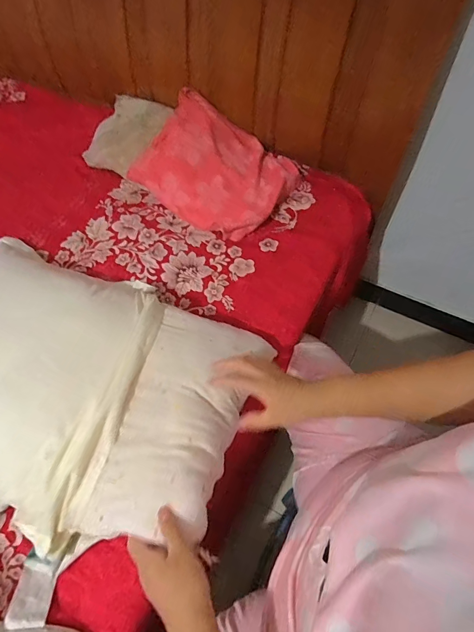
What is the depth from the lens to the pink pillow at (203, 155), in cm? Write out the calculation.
Edges: (156, 135), (270, 216)
Actual span parallel to the image plane ≈ 34.4 cm
Span in the image = √((270 - 156)² + (216 - 135)²) = 140 px
Focal length ≈ 370 px
Distance = focal length · actual span / span in the image = 370 · 34.4 / 140 = 90.9 cm
